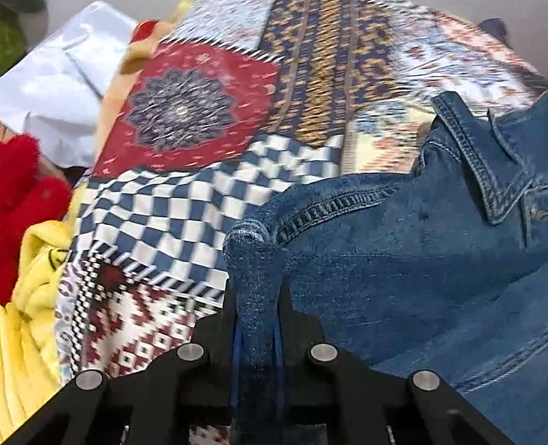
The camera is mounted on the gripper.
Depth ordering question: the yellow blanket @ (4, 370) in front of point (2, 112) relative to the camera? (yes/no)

yes

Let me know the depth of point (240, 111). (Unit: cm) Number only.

34.2

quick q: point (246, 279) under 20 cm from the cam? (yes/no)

yes

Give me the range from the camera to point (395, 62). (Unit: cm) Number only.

38.8

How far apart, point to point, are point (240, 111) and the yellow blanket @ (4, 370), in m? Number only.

0.332

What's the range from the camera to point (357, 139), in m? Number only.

0.271

